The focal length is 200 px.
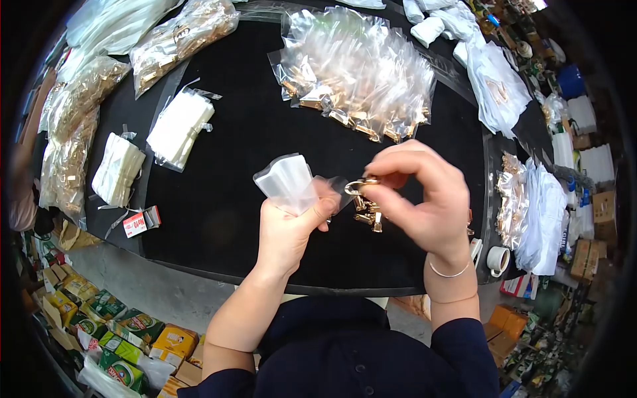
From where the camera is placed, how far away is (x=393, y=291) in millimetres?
322

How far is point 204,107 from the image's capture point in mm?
219

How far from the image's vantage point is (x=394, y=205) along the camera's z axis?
0.157 m

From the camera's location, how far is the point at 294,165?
20.4cm

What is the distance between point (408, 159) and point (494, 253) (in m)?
0.488

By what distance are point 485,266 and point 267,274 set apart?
548 mm

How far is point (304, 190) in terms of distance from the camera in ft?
0.727

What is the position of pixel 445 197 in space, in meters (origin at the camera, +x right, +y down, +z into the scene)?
(0.090, -0.005, 0.129)

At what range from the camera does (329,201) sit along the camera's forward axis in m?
0.219

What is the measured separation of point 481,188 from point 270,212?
0.482 meters

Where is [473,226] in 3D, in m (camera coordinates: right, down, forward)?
(0.365, 0.053, 0.388)

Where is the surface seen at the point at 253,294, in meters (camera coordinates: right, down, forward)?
(-0.082, 0.107, 0.217)

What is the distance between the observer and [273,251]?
0.698 feet

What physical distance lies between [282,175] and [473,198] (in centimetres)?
44.5

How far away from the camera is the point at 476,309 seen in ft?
0.713

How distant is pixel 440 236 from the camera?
0.480ft

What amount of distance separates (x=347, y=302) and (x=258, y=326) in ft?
0.613
